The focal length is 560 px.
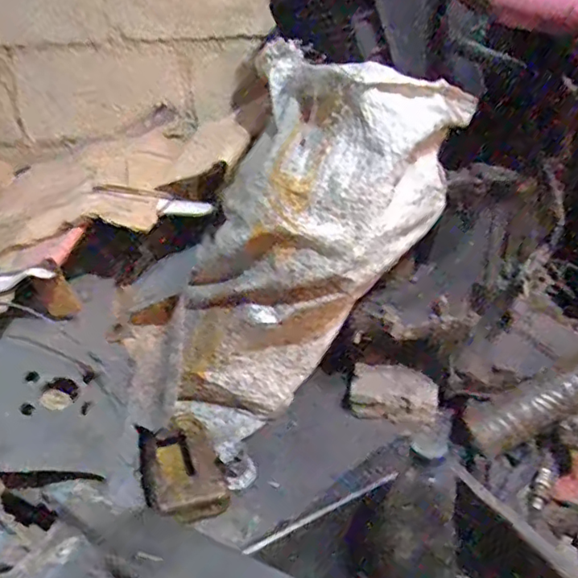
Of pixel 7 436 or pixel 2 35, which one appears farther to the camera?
pixel 2 35

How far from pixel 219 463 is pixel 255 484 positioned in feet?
0.239

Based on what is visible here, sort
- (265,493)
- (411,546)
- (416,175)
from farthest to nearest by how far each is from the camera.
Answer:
(265,493) > (416,175) > (411,546)

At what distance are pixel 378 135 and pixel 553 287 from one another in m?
0.578

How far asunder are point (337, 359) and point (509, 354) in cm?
31.6

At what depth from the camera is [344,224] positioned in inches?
30.35

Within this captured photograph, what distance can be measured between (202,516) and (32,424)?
0.297 m

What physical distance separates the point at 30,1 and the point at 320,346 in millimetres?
859

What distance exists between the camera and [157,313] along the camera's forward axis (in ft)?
3.239

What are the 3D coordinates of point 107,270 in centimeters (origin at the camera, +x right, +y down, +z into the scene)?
(-30.5, -3.2, 93.9)

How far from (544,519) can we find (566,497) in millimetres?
50

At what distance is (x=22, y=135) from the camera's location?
4.144 feet

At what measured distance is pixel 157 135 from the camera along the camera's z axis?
112.8 centimetres

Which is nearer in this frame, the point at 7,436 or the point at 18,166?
the point at 7,436

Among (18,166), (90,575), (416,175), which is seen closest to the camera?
(90,575)

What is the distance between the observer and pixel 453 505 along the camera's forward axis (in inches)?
22.70

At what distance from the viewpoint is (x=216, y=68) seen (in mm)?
1135

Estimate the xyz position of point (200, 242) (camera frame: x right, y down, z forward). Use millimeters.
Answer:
(-151, -79, 958)

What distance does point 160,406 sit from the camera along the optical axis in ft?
3.301

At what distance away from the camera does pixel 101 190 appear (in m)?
0.912

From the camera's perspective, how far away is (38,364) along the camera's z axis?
33.54 inches

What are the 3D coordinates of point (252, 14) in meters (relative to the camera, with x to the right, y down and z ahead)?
(-0.070, -0.524, 1.068)

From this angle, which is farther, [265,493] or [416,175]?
[265,493]
